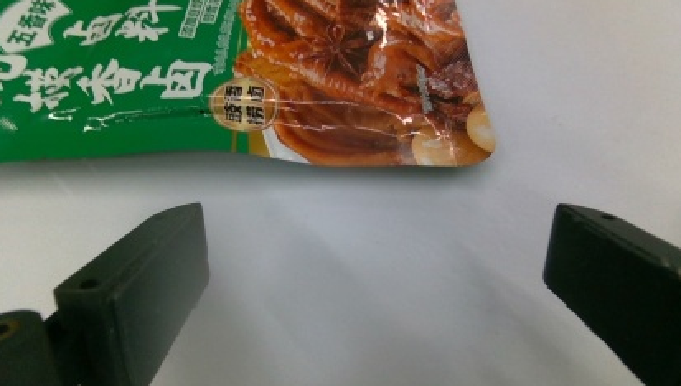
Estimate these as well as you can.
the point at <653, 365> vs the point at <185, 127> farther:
The point at <185, 127>.
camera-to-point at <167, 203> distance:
127 mm.
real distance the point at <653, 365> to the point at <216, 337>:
102 mm.
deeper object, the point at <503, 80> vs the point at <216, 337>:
The point at <503, 80>.
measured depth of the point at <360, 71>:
144 mm.
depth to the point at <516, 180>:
130 mm.
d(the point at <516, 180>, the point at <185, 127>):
123 mm.
